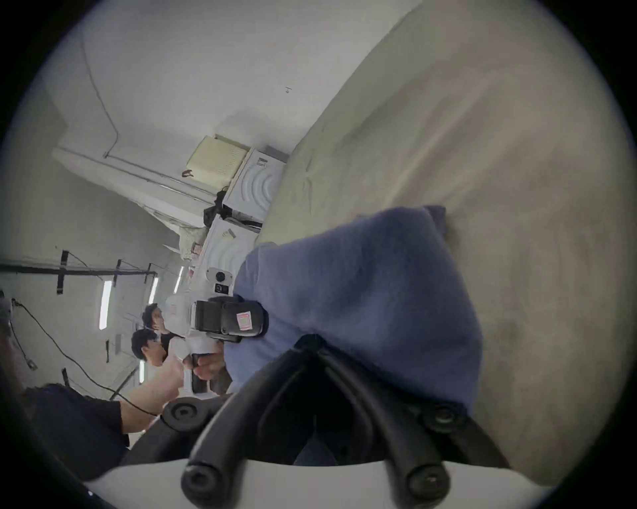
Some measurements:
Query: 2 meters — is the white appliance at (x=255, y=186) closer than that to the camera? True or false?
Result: true
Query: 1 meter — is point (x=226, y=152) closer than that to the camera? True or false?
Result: false
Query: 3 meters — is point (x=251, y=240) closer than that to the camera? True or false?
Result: true
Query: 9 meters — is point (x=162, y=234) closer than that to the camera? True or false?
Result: true
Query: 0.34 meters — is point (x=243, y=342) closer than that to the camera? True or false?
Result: true
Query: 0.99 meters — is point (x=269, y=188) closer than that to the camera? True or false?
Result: false
